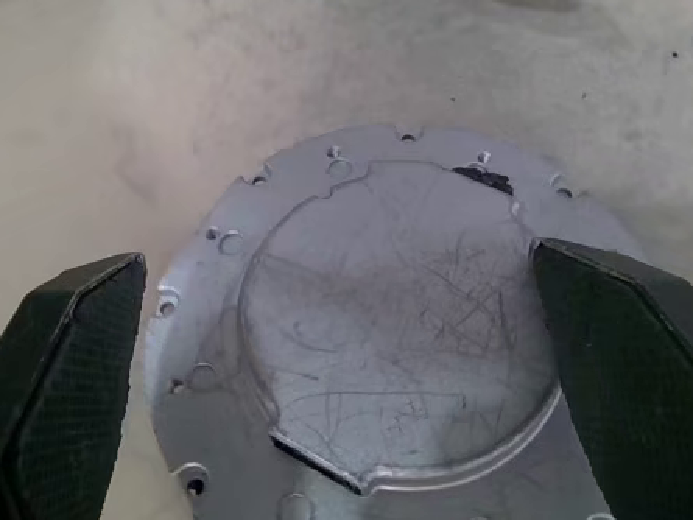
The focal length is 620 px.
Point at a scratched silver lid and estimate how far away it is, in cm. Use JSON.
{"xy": [363, 427], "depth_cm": 9.0}
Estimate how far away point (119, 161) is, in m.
0.171
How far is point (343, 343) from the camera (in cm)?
9.7
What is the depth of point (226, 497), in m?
0.087
